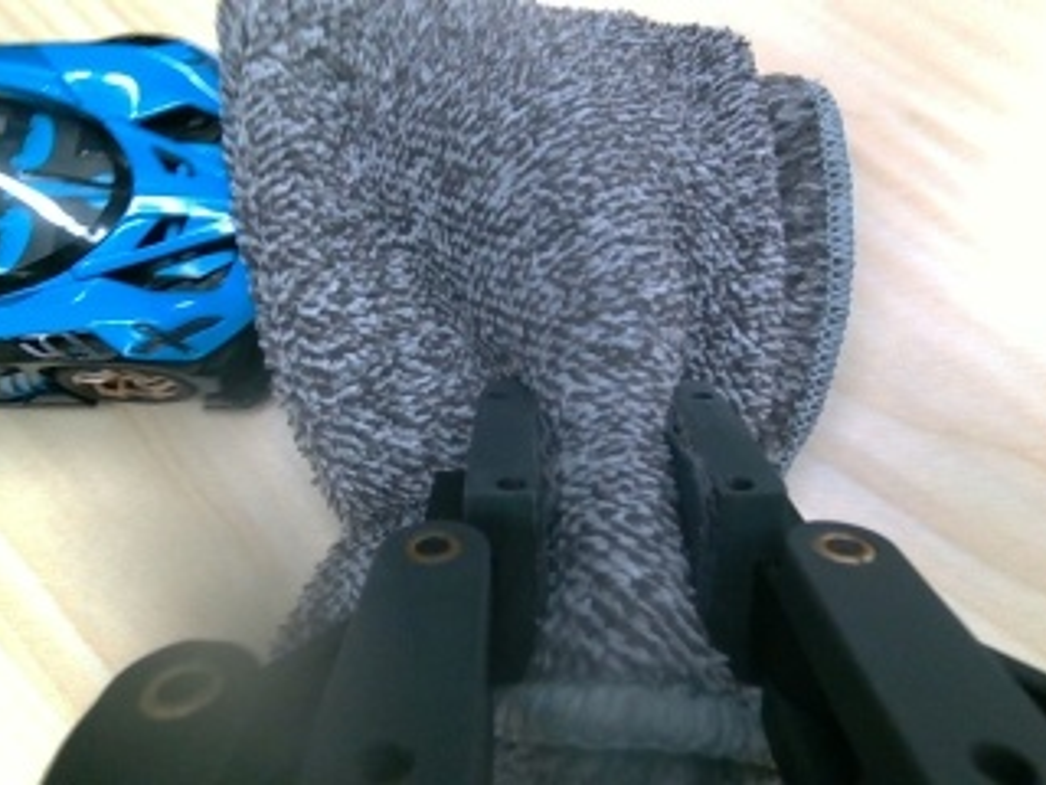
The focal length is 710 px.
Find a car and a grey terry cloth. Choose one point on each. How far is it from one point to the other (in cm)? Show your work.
Car: at (44, 276), depth ~ 11.6 cm
Grey terry cloth: at (544, 194), depth ~ 10.0 cm
Offset across the image ~ 8.2 cm
Depth offset = 11.6 - 10.0 = 1.6 cm
Distance = sqrt(offset across the image**2 + depth offset**2) = sqrt(8.2**2 + 1.6**2) = 8.4 cm
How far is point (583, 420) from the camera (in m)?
0.09
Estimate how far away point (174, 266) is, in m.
0.12
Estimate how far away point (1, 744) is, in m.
0.12
